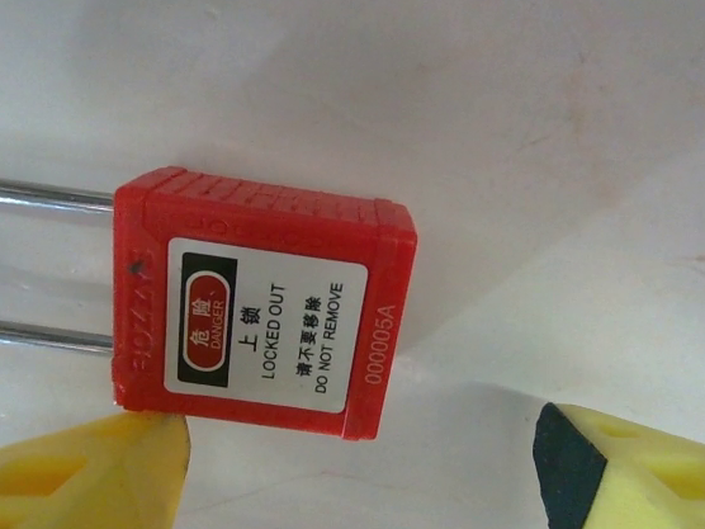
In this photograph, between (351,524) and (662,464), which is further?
(351,524)

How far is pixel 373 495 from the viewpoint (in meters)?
0.116

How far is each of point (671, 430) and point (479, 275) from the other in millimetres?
59

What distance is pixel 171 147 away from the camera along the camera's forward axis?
8.9 cm

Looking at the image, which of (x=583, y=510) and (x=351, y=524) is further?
(x=351, y=524)

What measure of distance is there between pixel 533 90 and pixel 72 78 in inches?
3.12

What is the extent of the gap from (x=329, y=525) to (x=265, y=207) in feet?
0.276

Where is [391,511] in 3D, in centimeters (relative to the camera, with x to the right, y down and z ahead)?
(0.9, 5.8, 11.8)

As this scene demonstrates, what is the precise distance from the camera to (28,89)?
8.5 cm

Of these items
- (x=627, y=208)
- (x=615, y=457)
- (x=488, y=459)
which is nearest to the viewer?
(x=615, y=457)

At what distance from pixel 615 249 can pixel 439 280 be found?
0.034m

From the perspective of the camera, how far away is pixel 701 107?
0.281ft

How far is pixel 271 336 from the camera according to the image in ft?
0.260

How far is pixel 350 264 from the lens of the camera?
0.075 metres

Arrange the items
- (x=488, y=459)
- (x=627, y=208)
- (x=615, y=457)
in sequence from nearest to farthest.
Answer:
(x=615, y=457) < (x=627, y=208) < (x=488, y=459)

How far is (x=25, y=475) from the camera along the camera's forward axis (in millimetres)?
73

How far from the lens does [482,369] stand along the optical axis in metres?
0.104

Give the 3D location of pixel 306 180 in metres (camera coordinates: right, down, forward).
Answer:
(-0.008, -0.015, 0.091)

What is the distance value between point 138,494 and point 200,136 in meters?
0.059

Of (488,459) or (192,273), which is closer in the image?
(192,273)

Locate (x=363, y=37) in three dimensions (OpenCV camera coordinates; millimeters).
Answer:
(2, -38, 82)

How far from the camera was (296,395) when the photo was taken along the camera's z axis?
83mm
